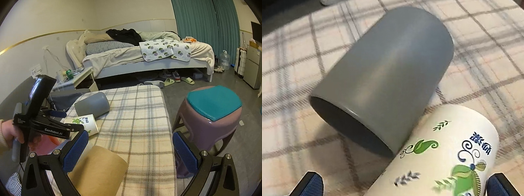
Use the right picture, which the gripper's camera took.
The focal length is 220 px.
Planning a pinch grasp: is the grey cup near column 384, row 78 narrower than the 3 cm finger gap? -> No
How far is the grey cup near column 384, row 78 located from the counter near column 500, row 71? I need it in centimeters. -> Approximately 13.6 cm
